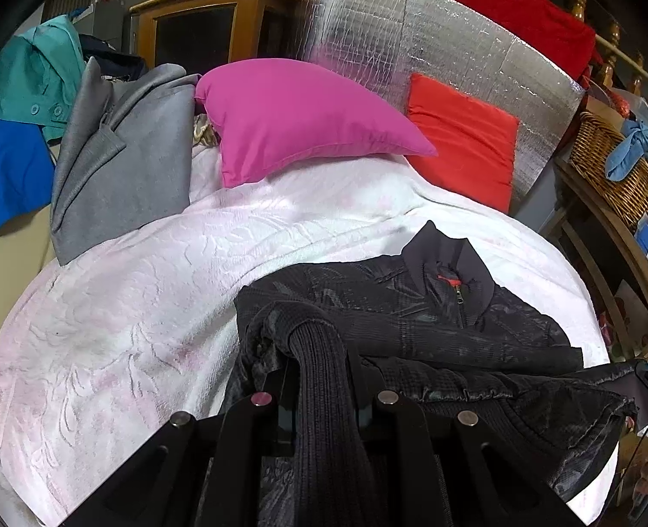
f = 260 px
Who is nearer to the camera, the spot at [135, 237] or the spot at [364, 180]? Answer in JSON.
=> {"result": "spot at [135, 237]"}
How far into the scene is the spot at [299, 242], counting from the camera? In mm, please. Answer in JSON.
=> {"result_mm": 373}
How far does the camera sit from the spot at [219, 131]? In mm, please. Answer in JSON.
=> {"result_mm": 347}
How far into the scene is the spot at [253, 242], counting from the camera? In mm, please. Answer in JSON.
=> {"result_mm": 357}
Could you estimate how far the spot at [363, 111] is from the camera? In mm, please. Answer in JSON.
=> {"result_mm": 355}
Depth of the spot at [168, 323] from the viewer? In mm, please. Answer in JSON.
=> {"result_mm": 241}
